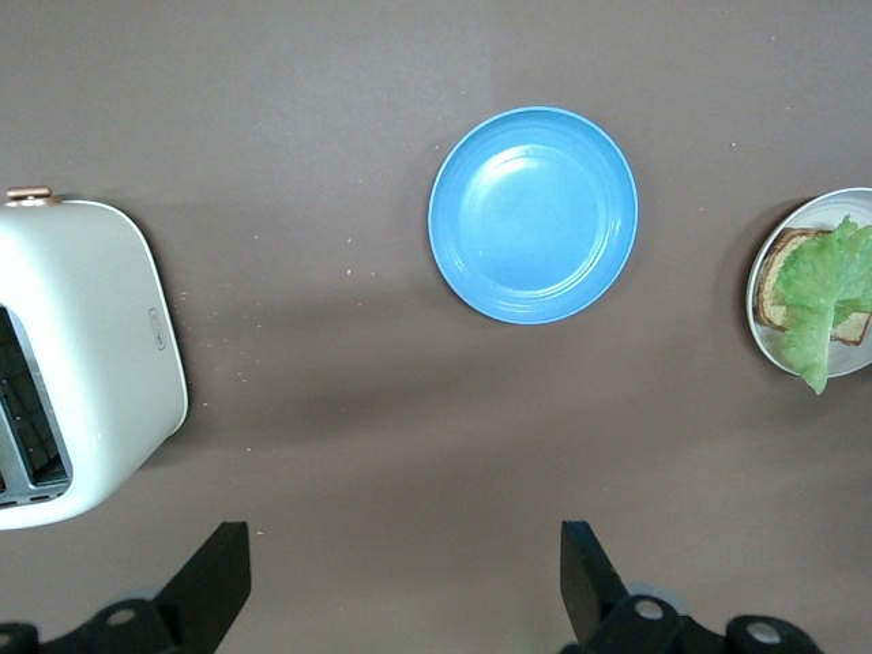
I need the distance from the fingertips to the white toaster.

12 in

pointing at the blue plate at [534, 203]: required horizontal and vertical move

4 in right / 6 in up

What's the depth to the blue plate?

20 in

